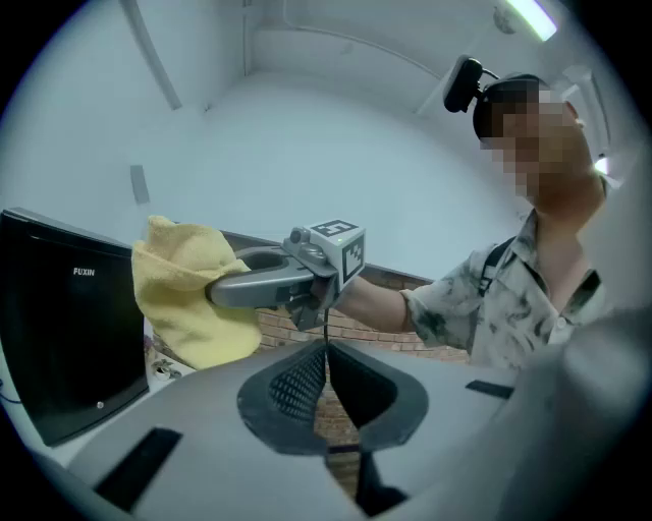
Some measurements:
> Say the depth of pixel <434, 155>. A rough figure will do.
About 98 cm.
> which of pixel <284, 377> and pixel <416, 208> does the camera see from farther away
Pixel <416, 208>.
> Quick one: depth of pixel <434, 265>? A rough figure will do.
About 84 cm.
